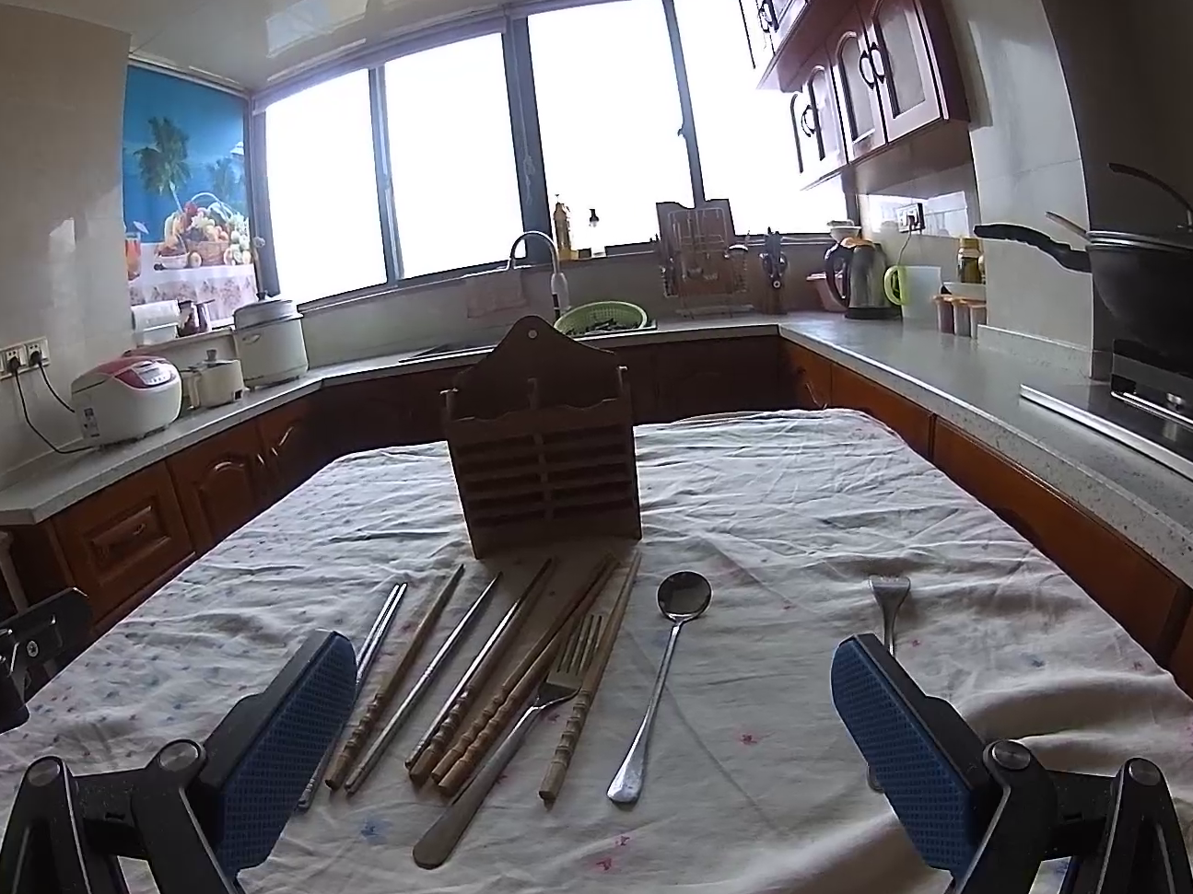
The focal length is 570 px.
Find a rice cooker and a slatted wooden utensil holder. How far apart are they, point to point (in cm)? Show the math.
Rice cooker: at (270, 326), depth ≈ 168.9 cm
Slatted wooden utensil holder: at (536, 425), depth ≈ 43.3 cm
Offset in the image plane ≈ 116.3 cm
Depth offset = 168.9 − 43.3 = 125.6 cm
Total distance = √(offset in the image plane² + depth offset²) = √(116.3² + 125.6²) = 171.2 cm
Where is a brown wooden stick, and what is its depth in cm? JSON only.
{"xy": [557, 771], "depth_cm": 23.0}
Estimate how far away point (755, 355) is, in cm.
151.3
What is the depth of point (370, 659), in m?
0.328
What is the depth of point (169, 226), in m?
1.628
